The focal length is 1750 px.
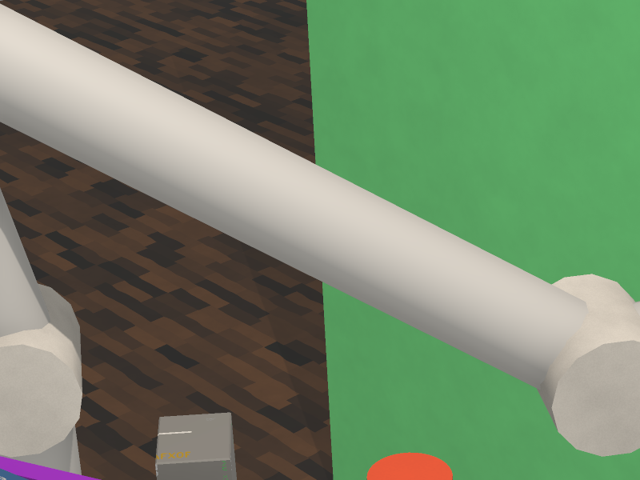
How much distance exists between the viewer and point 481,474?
85.13 inches

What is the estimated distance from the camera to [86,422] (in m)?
2.654

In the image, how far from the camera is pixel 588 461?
1.997 metres

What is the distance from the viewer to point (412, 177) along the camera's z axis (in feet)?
6.811

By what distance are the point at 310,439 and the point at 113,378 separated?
0.374m

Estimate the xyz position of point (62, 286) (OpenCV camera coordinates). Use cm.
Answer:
(-45.3, 8.1, 306.4)

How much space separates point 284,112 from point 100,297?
86.9cm

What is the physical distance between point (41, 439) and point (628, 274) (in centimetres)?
100.0

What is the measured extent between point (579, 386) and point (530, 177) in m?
1.004

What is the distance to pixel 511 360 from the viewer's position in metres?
0.941

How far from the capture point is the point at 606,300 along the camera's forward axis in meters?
0.961

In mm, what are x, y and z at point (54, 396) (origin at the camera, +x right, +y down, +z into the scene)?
(-147, 86, 965)

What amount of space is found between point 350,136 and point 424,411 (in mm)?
364

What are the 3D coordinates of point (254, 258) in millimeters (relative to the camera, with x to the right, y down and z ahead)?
(-118, 34, 3122)

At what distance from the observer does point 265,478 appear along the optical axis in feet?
8.182

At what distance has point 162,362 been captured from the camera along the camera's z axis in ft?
9.201

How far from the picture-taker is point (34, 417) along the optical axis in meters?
0.969
